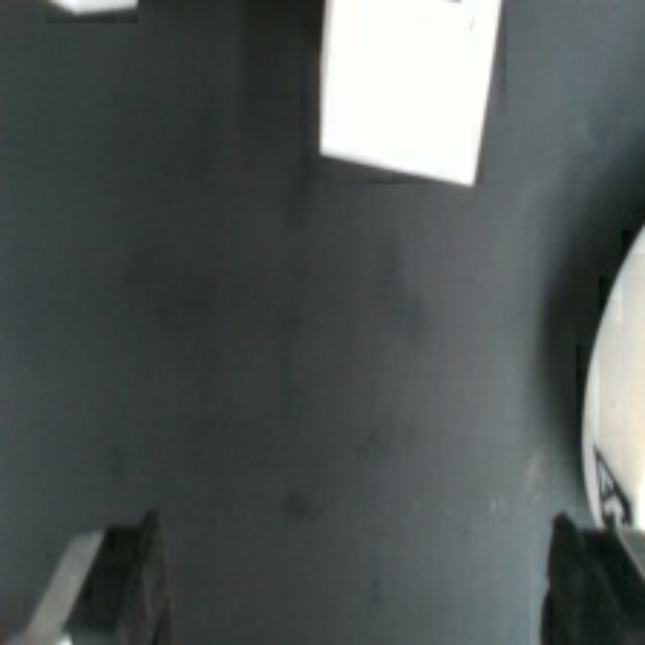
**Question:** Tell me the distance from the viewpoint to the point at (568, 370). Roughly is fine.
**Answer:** 15 cm

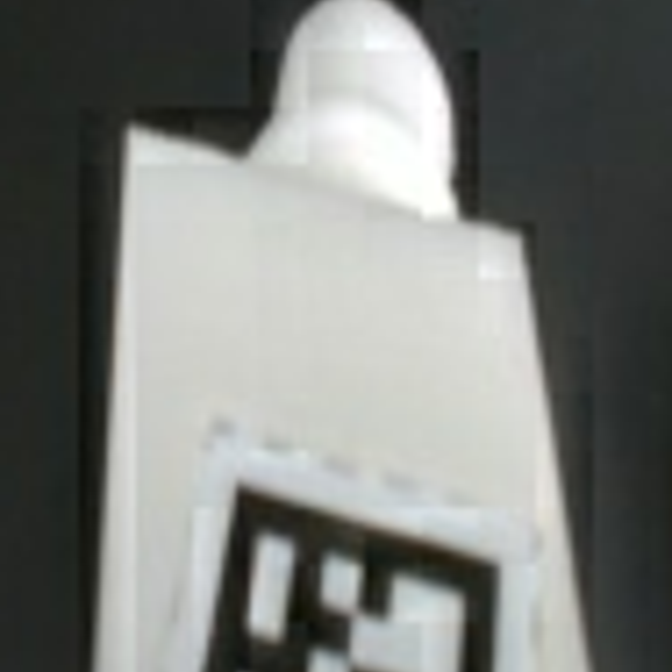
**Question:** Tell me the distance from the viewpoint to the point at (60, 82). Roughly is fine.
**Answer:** 21 cm

